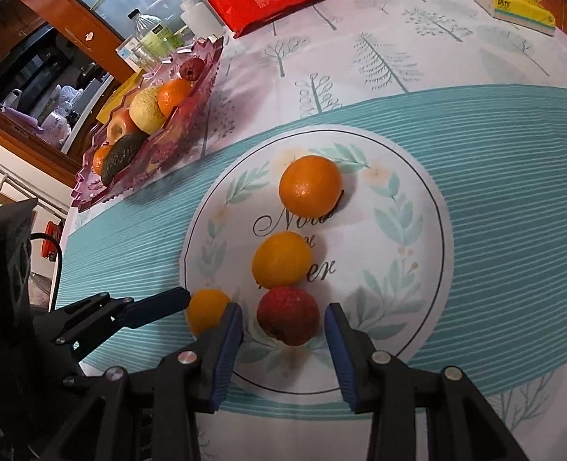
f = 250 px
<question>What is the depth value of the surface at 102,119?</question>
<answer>52.1 cm.</answer>
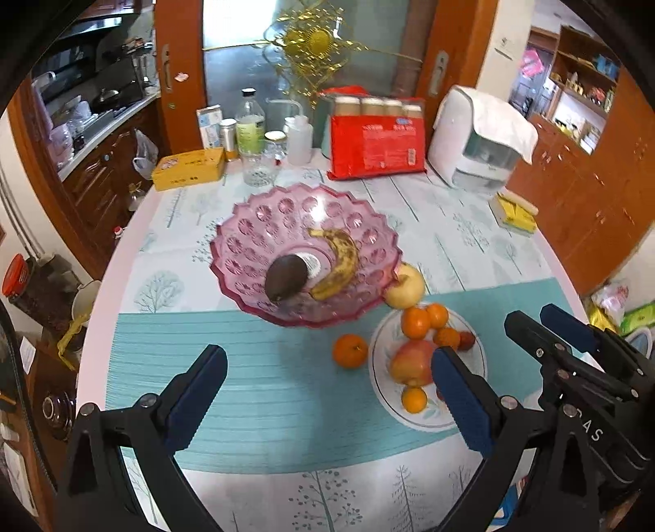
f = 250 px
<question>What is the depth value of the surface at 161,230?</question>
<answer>43.3 cm.</answer>
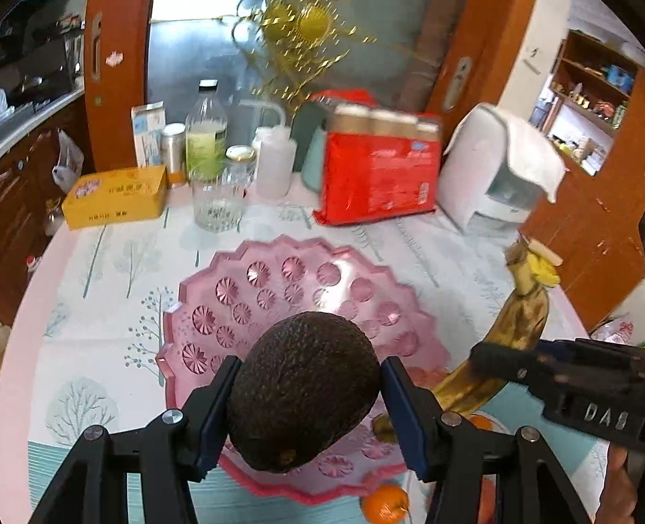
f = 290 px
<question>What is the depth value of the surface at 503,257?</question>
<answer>59.5 cm.</answer>
